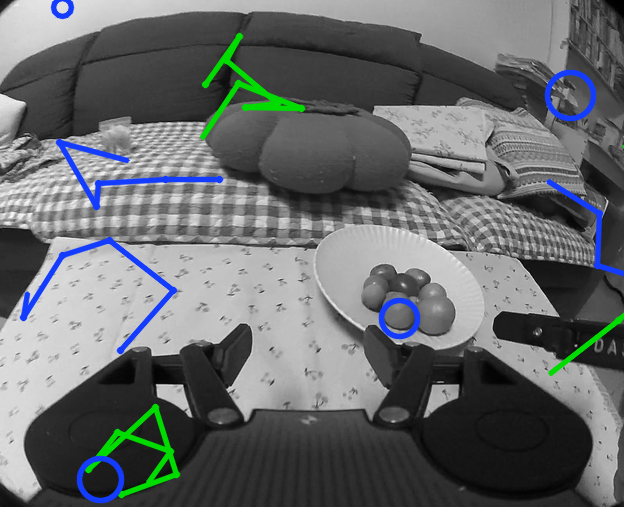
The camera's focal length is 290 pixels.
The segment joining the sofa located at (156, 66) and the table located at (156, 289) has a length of 782mm.
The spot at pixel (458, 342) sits 251mm from the camera.
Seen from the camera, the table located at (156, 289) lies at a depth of 307mm.
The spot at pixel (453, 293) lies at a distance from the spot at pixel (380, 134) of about 256mm.
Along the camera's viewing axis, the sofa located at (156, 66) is 655mm out.
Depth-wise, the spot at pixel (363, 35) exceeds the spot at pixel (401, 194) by 217mm.
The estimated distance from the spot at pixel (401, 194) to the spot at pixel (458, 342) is 309mm.
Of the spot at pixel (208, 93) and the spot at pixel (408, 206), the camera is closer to the spot at pixel (408, 206).
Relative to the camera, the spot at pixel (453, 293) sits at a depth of 337mm.
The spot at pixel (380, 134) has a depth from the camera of 406mm.
